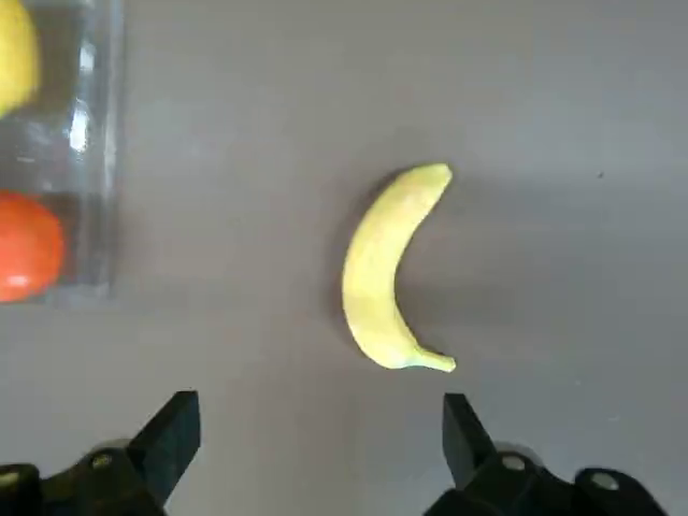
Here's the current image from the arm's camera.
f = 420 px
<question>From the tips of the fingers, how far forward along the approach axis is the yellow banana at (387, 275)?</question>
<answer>167 mm from the fingertips.</answer>
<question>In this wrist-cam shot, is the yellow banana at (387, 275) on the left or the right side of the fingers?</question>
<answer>Right for the yellow banana at (387, 275).</answer>
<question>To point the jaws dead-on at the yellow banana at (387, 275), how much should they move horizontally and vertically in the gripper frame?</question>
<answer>The gripper should go 37 mm to the right and 21 mm up.</answer>
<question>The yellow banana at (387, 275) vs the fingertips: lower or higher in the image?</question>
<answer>In the image, the yellow banana at (387, 275) appears higher than the fingertips.</answer>
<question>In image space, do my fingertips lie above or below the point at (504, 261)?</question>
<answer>The fingertips appear below the point at (504, 261) in the photo.</answer>
